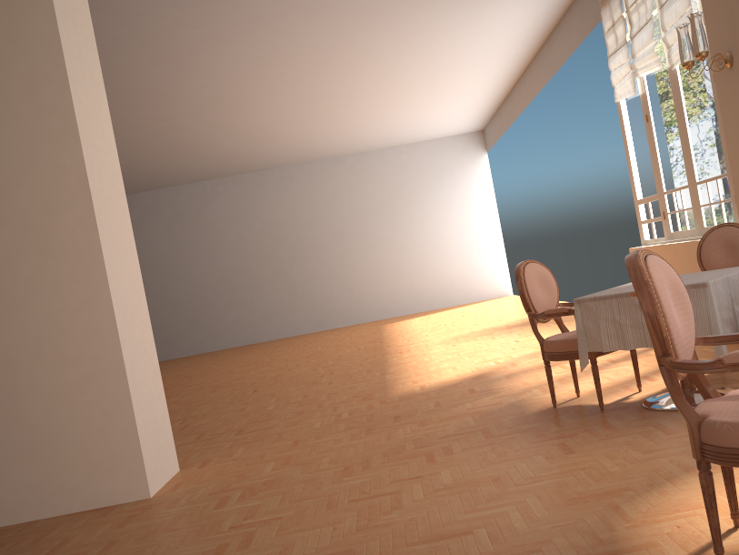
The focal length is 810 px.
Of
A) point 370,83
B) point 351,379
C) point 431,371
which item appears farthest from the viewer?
point 370,83

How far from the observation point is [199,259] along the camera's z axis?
19.3 metres

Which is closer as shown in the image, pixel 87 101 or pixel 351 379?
pixel 87 101

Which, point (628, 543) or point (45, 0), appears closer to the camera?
point (628, 543)

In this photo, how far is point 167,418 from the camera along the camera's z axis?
5.24 meters

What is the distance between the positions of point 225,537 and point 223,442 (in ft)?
8.34

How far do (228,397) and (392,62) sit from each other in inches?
216

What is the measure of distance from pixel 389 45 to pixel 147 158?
6504 mm

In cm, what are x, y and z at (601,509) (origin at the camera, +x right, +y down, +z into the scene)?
(85, 86, 292)

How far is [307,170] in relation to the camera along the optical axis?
19264 mm

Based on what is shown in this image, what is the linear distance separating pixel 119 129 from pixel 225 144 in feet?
9.43

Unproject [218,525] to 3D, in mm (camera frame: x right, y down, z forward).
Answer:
(-699, 1150, 3750)

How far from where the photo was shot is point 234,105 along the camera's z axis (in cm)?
1253

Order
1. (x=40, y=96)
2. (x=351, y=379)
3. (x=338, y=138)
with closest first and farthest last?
(x=40, y=96), (x=351, y=379), (x=338, y=138)

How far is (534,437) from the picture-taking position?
4264 mm

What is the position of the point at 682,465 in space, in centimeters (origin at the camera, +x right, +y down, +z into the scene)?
(129, 78, 326)

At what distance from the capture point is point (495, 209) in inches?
756

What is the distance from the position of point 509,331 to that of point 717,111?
448 centimetres

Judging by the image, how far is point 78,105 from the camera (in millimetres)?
4711

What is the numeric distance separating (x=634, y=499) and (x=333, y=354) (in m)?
9.19

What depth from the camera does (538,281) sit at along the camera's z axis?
506cm

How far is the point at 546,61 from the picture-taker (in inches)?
477

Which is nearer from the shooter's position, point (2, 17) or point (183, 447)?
point (2, 17)
